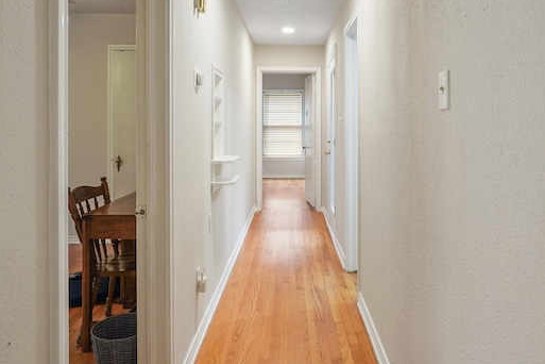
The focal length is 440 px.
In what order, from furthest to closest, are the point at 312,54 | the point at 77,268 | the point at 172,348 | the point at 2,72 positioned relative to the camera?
the point at 312,54 > the point at 77,268 > the point at 172,348 > the point at 2,72

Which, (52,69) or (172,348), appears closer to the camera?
(52,69)

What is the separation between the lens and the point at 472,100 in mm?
1024

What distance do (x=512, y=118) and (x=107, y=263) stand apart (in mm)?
2391

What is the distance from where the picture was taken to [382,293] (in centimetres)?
213

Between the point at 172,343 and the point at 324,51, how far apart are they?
16.0 ft

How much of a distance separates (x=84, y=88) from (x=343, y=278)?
3.17 m

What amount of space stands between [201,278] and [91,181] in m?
2.74

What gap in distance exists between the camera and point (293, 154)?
10.6m

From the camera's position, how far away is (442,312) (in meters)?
1.27

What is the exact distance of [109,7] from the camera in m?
4.25

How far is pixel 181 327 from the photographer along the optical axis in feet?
6.59

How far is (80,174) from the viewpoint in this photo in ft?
15.3

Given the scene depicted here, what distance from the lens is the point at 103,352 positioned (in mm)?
1909

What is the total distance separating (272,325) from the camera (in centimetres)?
264

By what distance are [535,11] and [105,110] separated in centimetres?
439

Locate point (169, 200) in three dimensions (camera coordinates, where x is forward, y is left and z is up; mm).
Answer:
(1788, 413, -74)

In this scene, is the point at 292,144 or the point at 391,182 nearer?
the point at 391,182

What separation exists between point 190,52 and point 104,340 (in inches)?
53.6

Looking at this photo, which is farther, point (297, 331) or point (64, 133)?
point (297, 331)

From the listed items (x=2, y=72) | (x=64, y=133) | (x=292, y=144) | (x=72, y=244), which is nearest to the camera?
(x=2, y=72)

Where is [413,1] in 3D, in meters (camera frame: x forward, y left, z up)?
(1.52, -0.51, 0.64)

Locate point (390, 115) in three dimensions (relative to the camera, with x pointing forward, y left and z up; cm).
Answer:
(193, -53, 30)
